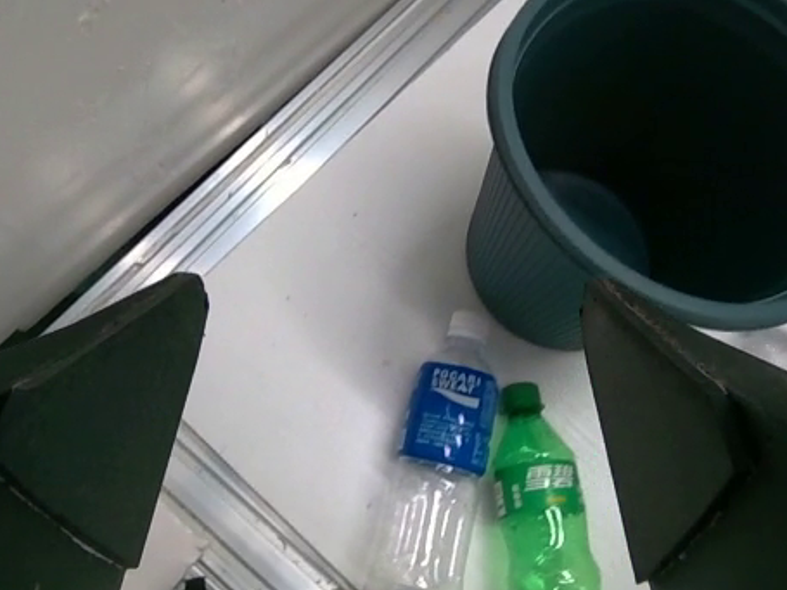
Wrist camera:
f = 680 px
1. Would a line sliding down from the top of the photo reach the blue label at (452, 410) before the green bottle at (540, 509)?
yes
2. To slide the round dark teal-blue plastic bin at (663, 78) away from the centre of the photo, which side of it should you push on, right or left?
left
